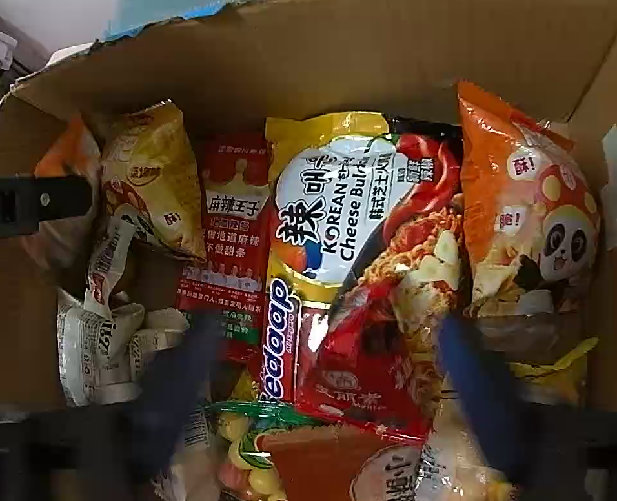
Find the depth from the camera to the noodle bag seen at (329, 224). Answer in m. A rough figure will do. That's 0.19m.
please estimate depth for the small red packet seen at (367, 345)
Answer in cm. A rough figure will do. Estimated at 15cm.
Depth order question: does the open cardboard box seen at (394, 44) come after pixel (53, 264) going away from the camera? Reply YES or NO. NO
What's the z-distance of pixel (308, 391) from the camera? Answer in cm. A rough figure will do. Looks like 16cm.
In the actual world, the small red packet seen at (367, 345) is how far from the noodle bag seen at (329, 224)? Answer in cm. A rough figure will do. My estimate is 7cm.
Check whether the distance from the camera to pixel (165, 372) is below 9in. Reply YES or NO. YES
